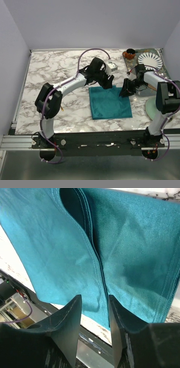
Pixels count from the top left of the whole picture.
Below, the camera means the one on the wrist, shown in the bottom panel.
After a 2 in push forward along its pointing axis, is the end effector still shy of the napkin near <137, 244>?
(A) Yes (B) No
B

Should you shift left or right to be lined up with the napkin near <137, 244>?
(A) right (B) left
A

